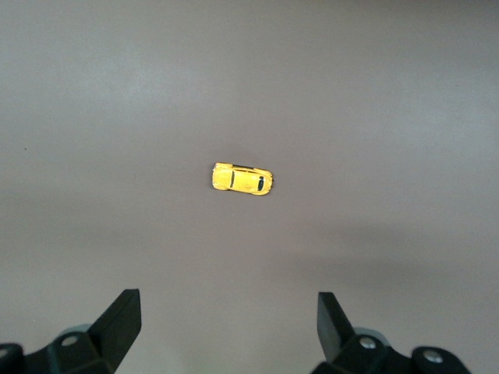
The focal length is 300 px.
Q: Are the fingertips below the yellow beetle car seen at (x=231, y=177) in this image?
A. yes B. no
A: A
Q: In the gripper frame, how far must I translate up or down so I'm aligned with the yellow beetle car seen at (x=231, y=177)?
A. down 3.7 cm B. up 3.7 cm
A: B
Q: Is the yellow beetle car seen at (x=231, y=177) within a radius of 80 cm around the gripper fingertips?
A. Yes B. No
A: A
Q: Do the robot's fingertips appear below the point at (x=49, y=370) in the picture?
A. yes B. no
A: B
